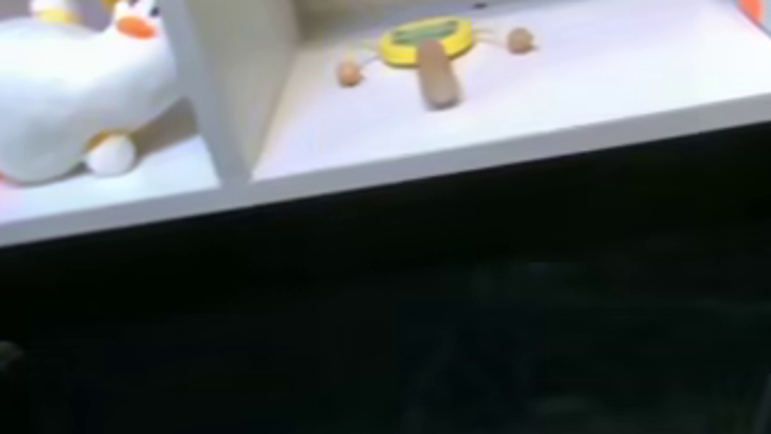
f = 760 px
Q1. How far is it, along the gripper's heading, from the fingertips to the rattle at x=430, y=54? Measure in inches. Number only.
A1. 10.7

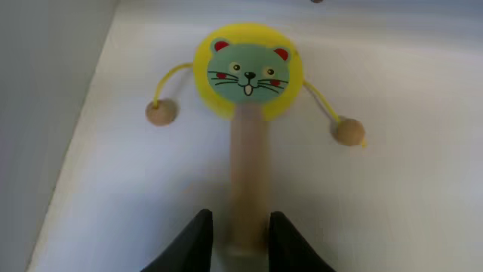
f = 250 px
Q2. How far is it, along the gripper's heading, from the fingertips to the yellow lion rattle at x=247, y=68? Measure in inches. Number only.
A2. 0.9

